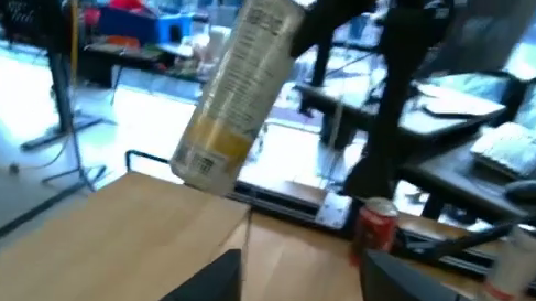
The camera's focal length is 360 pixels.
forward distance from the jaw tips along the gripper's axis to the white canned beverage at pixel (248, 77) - 18.1 centimetres
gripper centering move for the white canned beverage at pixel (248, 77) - Left 2.5 centimetres / up 5.1 centimetres
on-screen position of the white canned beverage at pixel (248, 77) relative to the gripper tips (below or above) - Above
